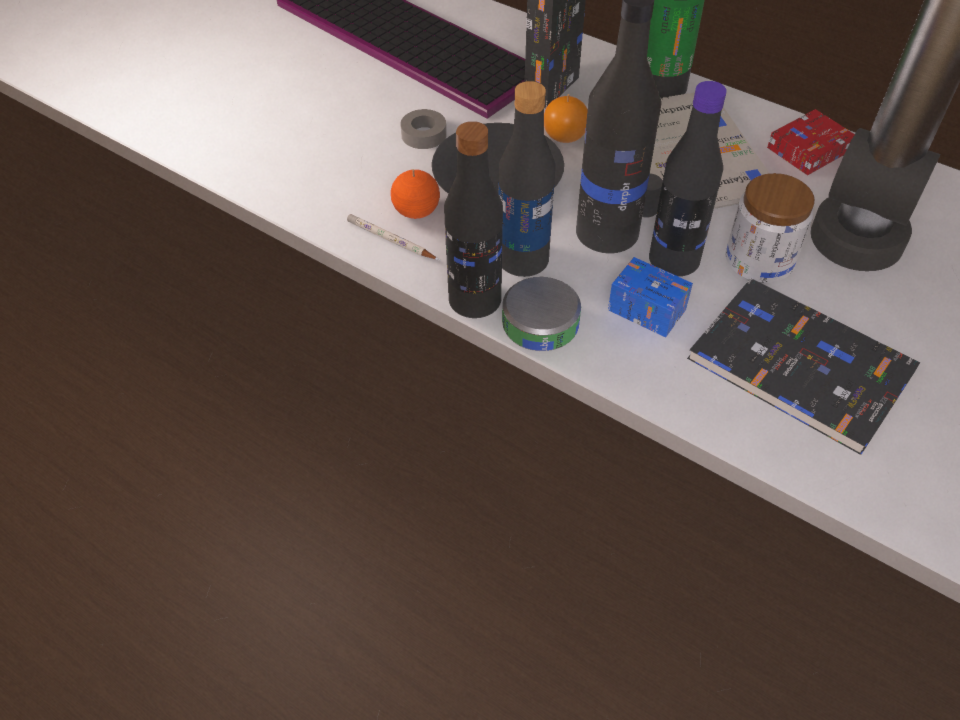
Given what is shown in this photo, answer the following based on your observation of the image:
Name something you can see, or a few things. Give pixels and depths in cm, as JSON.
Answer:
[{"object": "jar", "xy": [770, 227], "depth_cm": 99.7}, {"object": "pen", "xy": [390, 236], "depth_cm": 110.3}]

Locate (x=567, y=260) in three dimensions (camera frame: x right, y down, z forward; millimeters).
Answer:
(103, -117, 1088)

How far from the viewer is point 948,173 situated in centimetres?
118.1

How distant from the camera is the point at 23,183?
2.113 metres

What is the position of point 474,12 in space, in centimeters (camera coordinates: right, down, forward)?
(-0.8, -53.4, 142.7)

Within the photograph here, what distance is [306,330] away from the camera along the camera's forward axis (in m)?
1.828

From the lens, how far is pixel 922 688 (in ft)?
4.519

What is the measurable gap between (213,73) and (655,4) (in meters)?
0.625

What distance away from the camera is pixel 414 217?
1116 mm

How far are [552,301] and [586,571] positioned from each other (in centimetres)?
65.0

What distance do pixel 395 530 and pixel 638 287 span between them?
728 mm

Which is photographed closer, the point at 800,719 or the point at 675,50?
the point at 675,50

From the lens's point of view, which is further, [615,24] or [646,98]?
[615,24]

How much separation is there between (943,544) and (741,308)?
312 millimetres

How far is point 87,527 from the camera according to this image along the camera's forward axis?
155.7 centimetres

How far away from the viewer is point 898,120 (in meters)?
0.959

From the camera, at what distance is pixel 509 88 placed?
4.184ft

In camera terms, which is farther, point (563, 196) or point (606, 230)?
point (563, 196)
